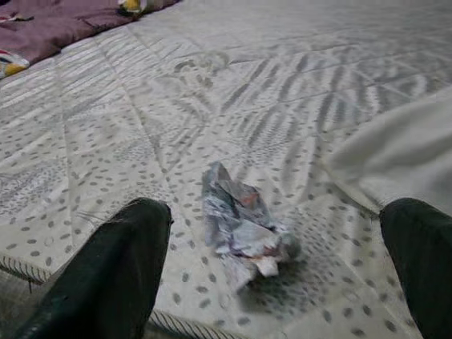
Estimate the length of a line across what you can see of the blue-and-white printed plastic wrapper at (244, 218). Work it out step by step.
True span ≈ 5.9 cm
Edge pixels: (211, 245), (264, 203)
Span in pixels = sqrt((264 - 211)^2 + (245 - 203)^2) = 68 px
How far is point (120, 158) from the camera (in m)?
0.393
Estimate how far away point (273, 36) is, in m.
0.759
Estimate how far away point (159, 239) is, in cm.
9.1
